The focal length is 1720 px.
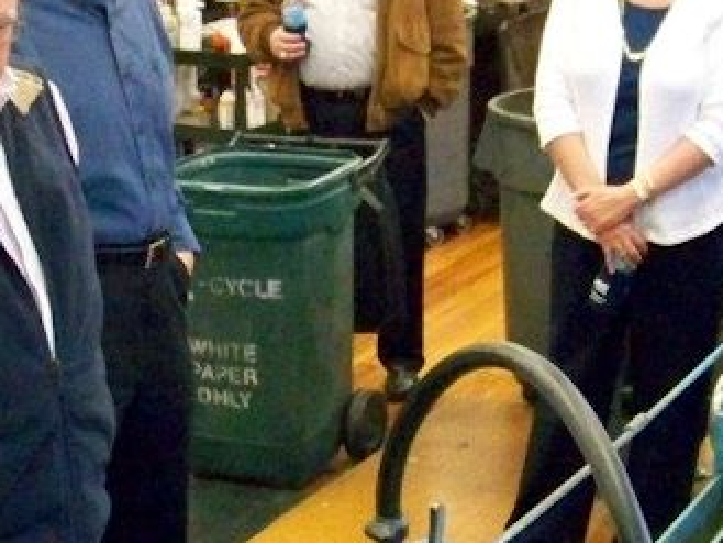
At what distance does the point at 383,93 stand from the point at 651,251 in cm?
123

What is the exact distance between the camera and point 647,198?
330cm

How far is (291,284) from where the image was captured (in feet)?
12.9

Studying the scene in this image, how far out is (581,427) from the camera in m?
1.41

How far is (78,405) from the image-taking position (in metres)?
2.02

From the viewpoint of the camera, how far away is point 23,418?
1934 mm

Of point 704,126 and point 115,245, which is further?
point 704,126

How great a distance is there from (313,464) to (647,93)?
1.32 metres

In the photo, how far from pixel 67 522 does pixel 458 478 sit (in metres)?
2.23

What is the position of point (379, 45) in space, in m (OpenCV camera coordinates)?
(0.04, -0.58, 4.43)

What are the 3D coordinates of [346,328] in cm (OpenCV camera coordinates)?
(-4, 14, 417)

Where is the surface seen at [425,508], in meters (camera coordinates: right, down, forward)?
(0.14, 0.54, 3.98)

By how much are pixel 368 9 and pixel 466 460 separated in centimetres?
118

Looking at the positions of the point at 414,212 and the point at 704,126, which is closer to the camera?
the point at 704,126

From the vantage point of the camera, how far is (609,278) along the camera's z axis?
3.40 m

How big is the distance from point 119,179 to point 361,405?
65.8 inches

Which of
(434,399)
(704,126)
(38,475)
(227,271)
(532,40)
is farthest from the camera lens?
(532,40)

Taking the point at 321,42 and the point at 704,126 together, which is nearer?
the point at 704,126

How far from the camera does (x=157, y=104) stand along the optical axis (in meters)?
2.74

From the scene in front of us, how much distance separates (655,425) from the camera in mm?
3443

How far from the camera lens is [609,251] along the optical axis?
11.0 feet

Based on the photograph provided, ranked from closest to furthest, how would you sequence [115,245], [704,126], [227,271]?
[115,245] < [704,126] < [227,271]

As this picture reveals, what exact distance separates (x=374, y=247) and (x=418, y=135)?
1.07ft
